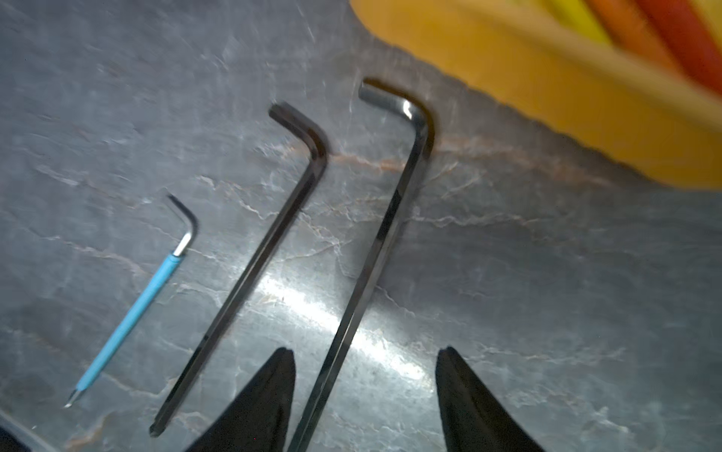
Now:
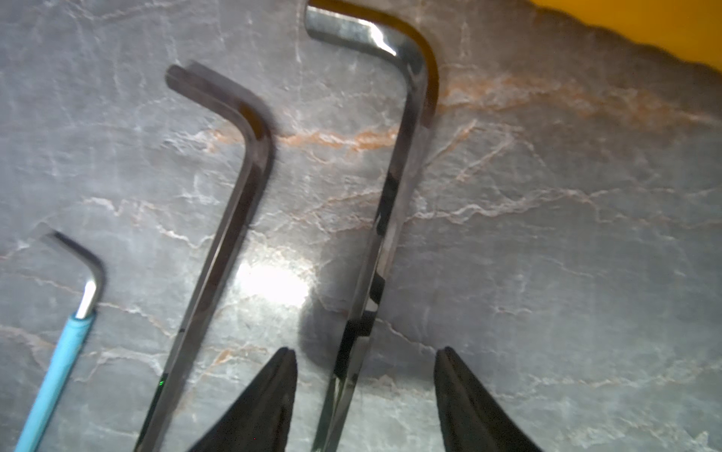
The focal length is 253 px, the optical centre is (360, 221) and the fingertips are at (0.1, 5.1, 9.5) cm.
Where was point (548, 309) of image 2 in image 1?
[496, 296]
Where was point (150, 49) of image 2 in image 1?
[259, 91]
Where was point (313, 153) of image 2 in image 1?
[350, 168]
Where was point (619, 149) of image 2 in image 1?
[548, 194]
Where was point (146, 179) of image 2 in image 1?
[239, 170]
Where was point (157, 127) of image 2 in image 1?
[254, 138]
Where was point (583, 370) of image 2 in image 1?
[518, 345]
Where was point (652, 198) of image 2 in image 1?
[569, 229]
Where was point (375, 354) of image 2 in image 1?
[372, 312]
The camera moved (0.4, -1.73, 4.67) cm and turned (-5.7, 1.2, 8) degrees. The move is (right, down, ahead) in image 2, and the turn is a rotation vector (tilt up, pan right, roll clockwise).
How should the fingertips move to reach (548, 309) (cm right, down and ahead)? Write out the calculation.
Same point in image 1: (496, 296)
Lens distortion: small
Without the rotation = (496, 296) rotated by (5.7, -1.2, -8) degrees = (494, 250)
Shift in y = 250 − 309 = -59 px
Pixels from centre = 250 − 221 = 29 px
Depth = (focal length × move down − pixels from centre × move ahead) ÷ shift = (253 × (-1.73) − 29 × 4.67) ÷ (-59) = (-437.69 − 135.43) ÷ (-59) = -573.12 ÷ (-59) = 9.7 cm
Right of the camera ≈ 7.2 cm
Down from the camera ≈ 3.1 cm
Offset = (right, down, depth) − fingertips = (7.2, 3.1, 9.7) − (0.1, 5.1, 9.5) = (7.1, -2.0, 0.2) cm
Between the fingers? no
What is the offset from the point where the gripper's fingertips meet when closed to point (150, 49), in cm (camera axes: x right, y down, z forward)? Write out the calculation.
Same point in image 1: (259, 91)
Lens distortion: small
Without the rotation = (259, 91) rotated by (5.7, -1.2, -8) degrees = (227, 73)
Shift in x = 227 − 150 = 77 px
Pixels from centre = 227 − 360 = -133 px
Depth = (focal length × move right − pixels from centre × move ahead) ÷ shift = (253 × 0.4 − (-133) × 4.67) ÷ 77 = (101.2 − (-621.11)) ÷ 77 = 722.31 ÷ 77 = 9.4 cm
Right of the camera ≈ -7.8 cm
Down from the camera ≈ -5.9 cm
Offset = (right, down, depth) − fingertips = (-7.8, -5.9, 9.4) − (0.1, 5.1, 9.5) = (-7.9, -11.0, -0.1) cm
Between the fingers? no
